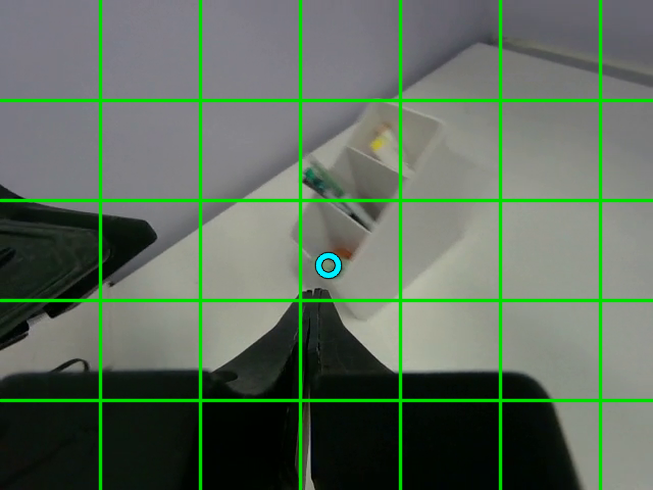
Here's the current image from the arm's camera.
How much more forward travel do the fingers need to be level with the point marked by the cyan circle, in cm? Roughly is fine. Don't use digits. thirteen centimetres
